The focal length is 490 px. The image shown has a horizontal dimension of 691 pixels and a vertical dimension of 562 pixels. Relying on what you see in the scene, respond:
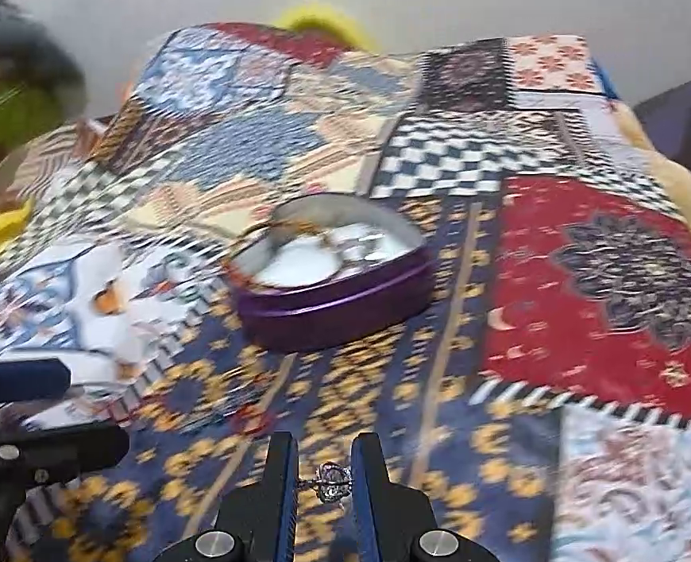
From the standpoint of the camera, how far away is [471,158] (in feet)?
1.164

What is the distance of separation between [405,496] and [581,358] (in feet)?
0.452

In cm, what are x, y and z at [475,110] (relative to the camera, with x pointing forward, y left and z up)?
(61.2, -17.3, 22.8)

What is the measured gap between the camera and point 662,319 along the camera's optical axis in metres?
0.204

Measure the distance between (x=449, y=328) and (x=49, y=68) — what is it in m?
1.792

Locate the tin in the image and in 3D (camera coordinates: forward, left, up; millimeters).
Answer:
(331, 303), at (217, 6, -10)

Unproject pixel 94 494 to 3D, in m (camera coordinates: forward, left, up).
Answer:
(0.166, 0.101, -0.085)

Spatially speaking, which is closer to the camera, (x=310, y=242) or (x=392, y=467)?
(x=392, y=467)

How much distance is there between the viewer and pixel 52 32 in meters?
1.398

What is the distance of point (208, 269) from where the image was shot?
0.967ft

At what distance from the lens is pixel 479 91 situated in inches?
24.94

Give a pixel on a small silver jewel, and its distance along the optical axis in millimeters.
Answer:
[331,482], 169 millimeters

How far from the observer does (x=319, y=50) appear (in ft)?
2.509

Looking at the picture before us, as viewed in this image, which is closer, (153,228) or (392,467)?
(392,467)

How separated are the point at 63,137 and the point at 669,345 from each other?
122.4cm

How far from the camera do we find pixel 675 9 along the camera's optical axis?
1.041m

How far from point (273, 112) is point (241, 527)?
40.4 centimetres

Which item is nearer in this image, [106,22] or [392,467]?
[392,467]

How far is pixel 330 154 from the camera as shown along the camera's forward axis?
0.362 meters
